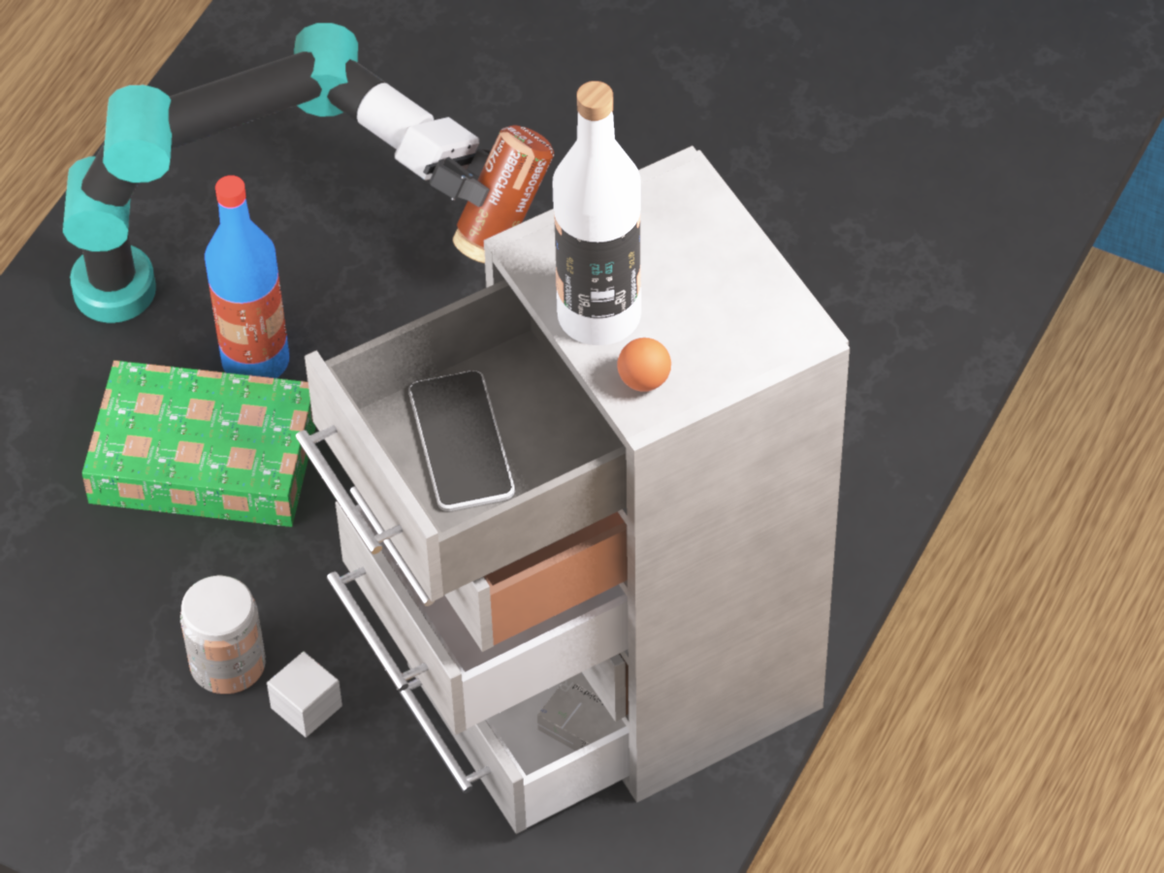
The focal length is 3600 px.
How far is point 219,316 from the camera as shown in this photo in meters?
3.94

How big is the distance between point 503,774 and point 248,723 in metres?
0.32

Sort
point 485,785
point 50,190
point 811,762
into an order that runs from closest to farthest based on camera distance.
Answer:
point 485,785
point 811,762
point 50,190

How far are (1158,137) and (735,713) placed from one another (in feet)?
4.53

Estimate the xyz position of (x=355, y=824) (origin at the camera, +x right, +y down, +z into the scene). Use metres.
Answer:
(-0.232, 0.398, 3.691)

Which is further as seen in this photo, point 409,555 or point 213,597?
point 213,597

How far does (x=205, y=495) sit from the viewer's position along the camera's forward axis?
3881 mm

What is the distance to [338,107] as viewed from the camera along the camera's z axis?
4.03 m

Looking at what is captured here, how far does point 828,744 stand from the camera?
449.1cm

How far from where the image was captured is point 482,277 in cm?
410.4

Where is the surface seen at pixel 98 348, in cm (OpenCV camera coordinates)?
(-54.5, -9.9, 405.3)

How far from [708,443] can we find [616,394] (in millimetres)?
97

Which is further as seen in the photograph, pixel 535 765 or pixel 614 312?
pixel 535 765

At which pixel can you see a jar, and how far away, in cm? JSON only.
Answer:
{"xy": [506, 186], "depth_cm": 392.7}

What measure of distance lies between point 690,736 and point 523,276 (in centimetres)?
59.1

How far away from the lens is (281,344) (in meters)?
3.99

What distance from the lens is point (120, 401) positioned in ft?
12.92

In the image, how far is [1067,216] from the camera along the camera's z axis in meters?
4.14
